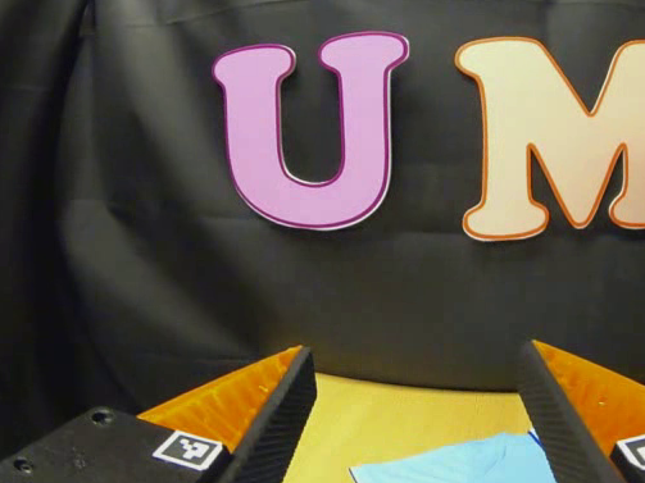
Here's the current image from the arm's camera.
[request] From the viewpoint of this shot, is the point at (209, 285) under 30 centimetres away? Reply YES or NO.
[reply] NO
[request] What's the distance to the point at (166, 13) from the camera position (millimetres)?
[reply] 605 millimetres
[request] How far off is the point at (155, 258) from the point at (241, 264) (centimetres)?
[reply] 18.2 centimetres
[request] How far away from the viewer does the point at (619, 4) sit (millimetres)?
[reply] 357 millimetres
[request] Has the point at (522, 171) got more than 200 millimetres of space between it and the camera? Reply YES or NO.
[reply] YES
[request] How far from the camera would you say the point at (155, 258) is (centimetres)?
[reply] 70.7 centimetres
